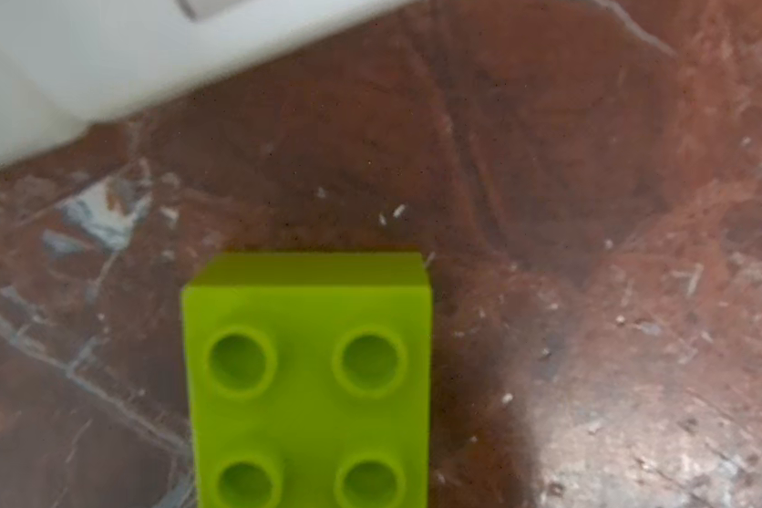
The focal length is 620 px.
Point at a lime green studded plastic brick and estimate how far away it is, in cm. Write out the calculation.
Pixel: (309, 331)
Endpoints: (198, 491), (426, 491)
Size in the image = 426 − 198 = 228 px
Actual size ≈ 3.0 cm
Distance = focal length × actual size ÷ size in the image = 620 × 3.0 ÷ 228 = 8.2 cm
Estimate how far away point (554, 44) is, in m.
0.09
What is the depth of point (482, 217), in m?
0.10
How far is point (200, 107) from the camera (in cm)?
9.0
